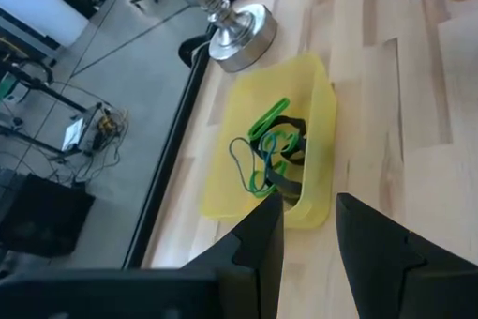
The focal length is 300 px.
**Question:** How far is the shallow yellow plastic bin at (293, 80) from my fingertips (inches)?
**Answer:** 11.5 inches

